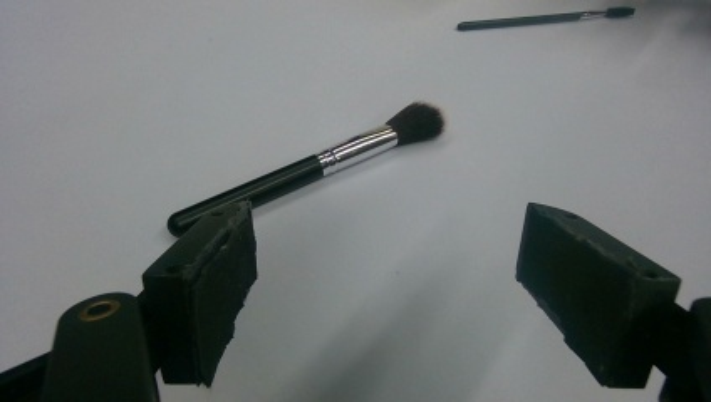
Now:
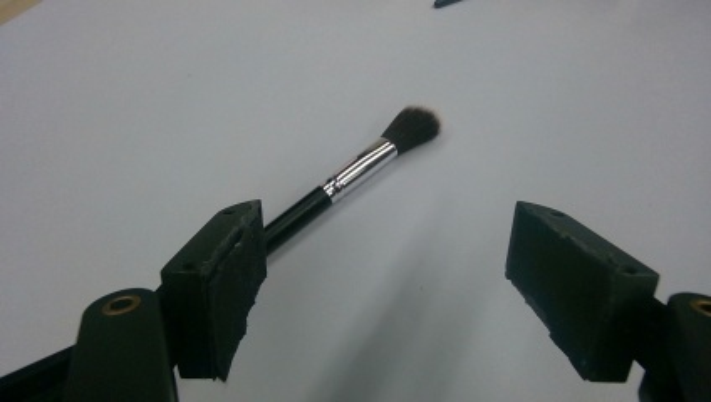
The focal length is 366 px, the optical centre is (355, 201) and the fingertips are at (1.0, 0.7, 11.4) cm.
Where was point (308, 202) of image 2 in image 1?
[298, 168]
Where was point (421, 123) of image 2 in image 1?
[426, 118]
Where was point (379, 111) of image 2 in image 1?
[384, 104]
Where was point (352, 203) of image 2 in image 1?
[347, 181]
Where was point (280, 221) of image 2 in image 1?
[264, 180]
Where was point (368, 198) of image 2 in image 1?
[364, 181]
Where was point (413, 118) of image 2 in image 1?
[419, 111]
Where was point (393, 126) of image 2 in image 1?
[398, 116]
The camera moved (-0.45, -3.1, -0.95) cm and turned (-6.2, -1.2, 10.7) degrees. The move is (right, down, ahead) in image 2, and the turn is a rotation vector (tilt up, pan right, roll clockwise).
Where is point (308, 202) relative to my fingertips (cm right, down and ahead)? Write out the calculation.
In image 1: (298, 168)
Lens distortion: small
Without the rotation = (298, 168) rotated by (6.2, 1.2, -10.7) degrees = (296, 139)
Disparity in y = 139 − 202 = -63 px
Pixels from centre = 139 − 201 = -62 px
Depth = (focal length × move down − pixels from centre × move ahead) ÷ disparity = (366 × (-3.1) − (-62) × (-0.95)) ÷ (-63) = (-1134.6 − 58.9) ÷ (-63) = -1193.5 ÷ (-63) = 18.9 cm
Right of the camera = (x − centre x) × depth ÷ focal length = (308 − 355) × 18.9 ÷ 366 = -2.4 cm
Down from the camera = (y − centre y) × depth ÷ focal length = (202 − 201) × 18.9 ÷ 366 = 0.1 cm
From the fingertips = (right, down, depth) − fingertips = (-2.4, 0.1, 18.9) − (1.0, 0.7, 11.4) = (-3.4, -0.6, 7.5) cm
Between the fingers? no
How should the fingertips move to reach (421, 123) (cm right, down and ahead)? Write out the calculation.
In image 1: (426, 118)
Lens distortion: small
Without the rotation = (426, 118) rotated by (6.2, 1.2, -10.7) degrees = (415, 62)
Disparity in y = 62 − 123 = -61 px
Pixels from centre = 62 − 201 = -139 px
Depth = (focal length × move down − pixels from centre × move ahead) ÷ disparity = (366 × (-3.1) − (-139) × (-0.95)) ÷ (-61) = (-1134.6 − 132.05) ÷ (-61) = -1266.65 ÷ (-61) = 20.8 cm
Right of the camera = (x − centre x) × depth ÷ focal length = (421 − 355) × 20.8 ÷ 366 = 3.8 cm
Down from the camera = (y − centre y) × depth ÷ focal length = (123 − 201) × 20.8 ÷ 366 = -4.4 cm
From the fingertips = (right, down, depth) − fingertips = (3.8, -4.4, 20.8) − (1.0, 0.7, 11.4) = (2.8, -5.1, 9.4) cm
Between the fingers? no
